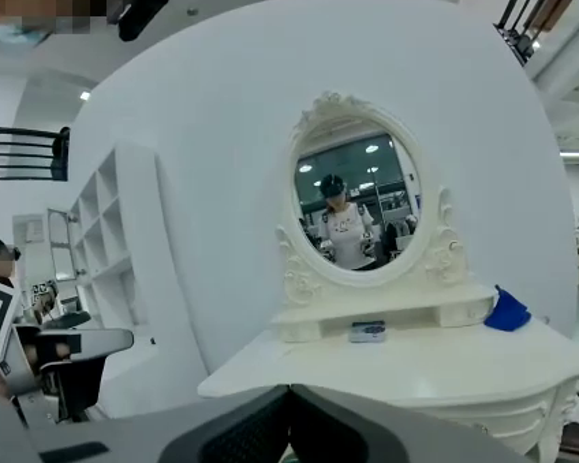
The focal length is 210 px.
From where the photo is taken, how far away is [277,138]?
0.842 m

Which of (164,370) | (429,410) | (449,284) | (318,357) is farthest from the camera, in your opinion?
(164,370)

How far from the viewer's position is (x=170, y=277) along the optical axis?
1.018m

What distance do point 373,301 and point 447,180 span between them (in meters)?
0.470

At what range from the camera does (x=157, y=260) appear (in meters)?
0.988

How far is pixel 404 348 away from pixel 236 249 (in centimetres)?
75.6

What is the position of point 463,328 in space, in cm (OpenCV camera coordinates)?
(50.8, 25.0, 44.5)

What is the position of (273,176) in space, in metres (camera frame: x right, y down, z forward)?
(-0.062, -0.221, 0.845)

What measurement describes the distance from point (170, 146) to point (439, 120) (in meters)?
1.291

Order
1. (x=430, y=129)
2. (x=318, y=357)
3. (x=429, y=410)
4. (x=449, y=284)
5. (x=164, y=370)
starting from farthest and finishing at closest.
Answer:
(x=164, y=370)
(x=430, y=129)
(x=449, y=284)
(x=318, y=357)
(x=429, y=410)

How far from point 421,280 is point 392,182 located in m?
0.350

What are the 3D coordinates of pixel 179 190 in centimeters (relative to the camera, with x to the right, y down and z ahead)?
(-59.3, -24.2, 107.3)

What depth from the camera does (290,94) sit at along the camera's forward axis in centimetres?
82.4

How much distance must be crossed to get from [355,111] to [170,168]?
3.256 ft

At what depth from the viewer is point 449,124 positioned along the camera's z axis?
1.979ft

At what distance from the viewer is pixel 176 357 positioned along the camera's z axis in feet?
2.874

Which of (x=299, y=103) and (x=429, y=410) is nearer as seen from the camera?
(x=429, y=410)

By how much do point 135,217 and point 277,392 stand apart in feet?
3.869

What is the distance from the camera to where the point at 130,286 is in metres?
1.268

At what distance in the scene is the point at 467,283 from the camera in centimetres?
54.1

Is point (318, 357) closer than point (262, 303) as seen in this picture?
Yes

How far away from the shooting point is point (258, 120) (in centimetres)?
87.9

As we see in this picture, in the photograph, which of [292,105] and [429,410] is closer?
[429,410]
